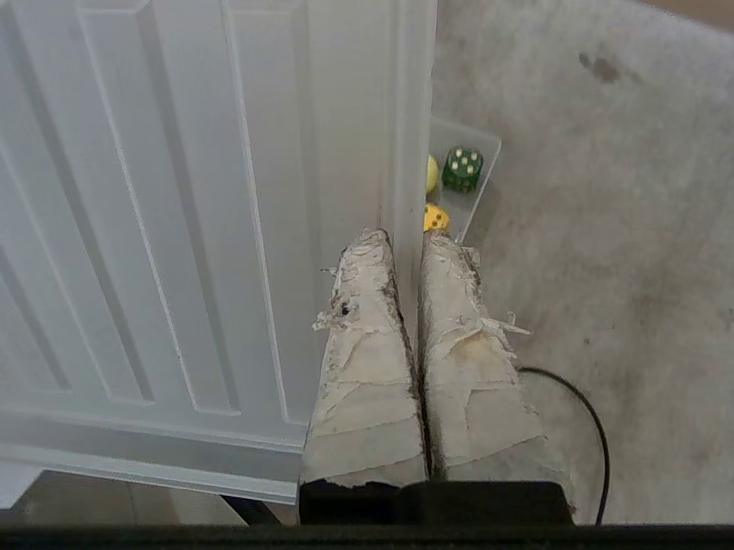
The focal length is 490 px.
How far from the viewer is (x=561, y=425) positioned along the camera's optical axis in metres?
0.63

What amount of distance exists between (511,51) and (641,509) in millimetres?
693

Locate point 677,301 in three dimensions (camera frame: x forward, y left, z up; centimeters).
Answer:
(66.6, -42.0, -3.6)

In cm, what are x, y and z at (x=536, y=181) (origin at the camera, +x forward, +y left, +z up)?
(73.3, -25.0, 13.9)

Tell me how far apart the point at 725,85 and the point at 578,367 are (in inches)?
20.32

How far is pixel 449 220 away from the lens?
2.231 ft

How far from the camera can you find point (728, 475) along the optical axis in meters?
0.60

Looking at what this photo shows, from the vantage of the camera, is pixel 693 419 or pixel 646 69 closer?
pixel 693 419

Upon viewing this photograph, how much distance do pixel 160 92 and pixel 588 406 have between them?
0.64 metres

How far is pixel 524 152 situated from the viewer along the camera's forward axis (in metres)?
0.75

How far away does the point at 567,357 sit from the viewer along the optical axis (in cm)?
65.2

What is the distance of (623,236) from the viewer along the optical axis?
69.9 centimetres

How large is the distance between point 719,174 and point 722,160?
2.6 centimetres

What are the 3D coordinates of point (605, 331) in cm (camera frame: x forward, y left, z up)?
(65.9, -31.8, -7.6)

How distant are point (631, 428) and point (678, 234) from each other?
283mm

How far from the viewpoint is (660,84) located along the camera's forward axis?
0.77 m

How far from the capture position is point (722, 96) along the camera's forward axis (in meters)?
0.76

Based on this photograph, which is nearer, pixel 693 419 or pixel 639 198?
pixel 693 419

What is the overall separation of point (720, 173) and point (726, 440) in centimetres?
37.7

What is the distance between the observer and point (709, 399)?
0.63 m
